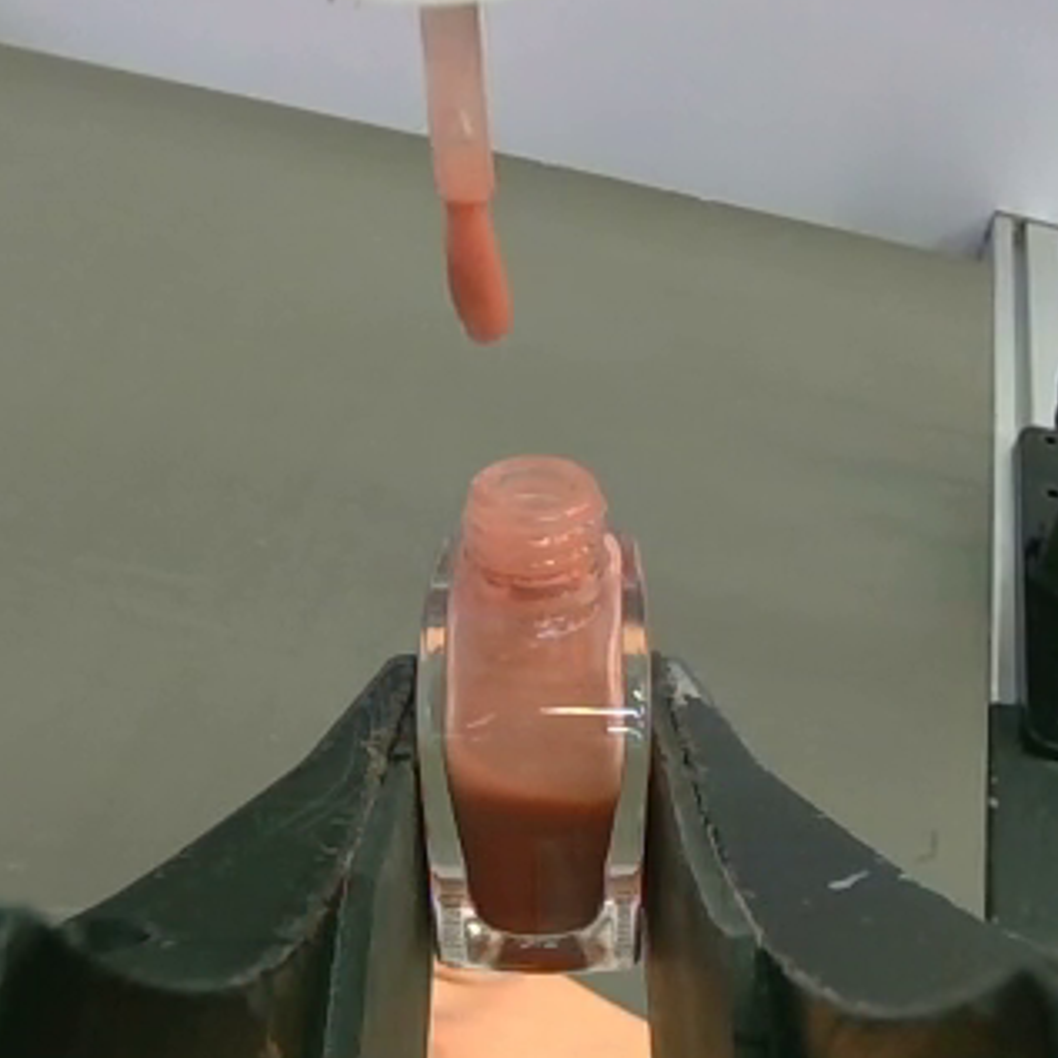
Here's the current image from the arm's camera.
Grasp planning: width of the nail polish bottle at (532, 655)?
Somewhere near 2.0 centimetres.
